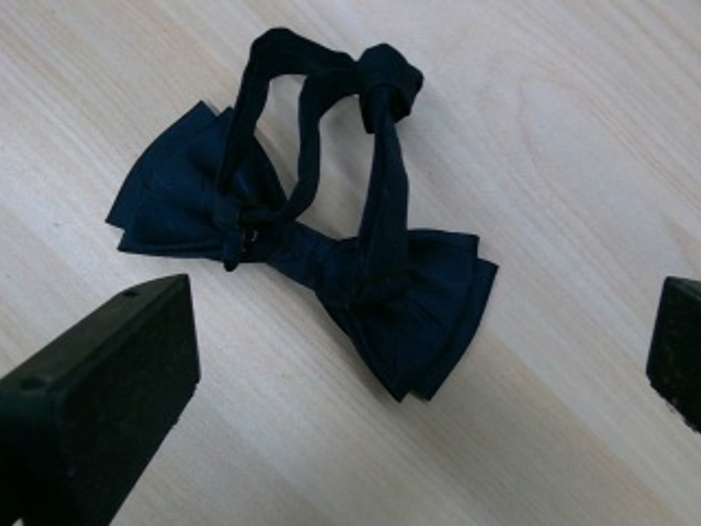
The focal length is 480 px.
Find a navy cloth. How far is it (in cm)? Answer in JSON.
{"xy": [399, 279], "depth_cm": 13.7}
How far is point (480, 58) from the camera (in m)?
0.162
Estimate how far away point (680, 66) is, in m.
0.165
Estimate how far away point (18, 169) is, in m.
0.155
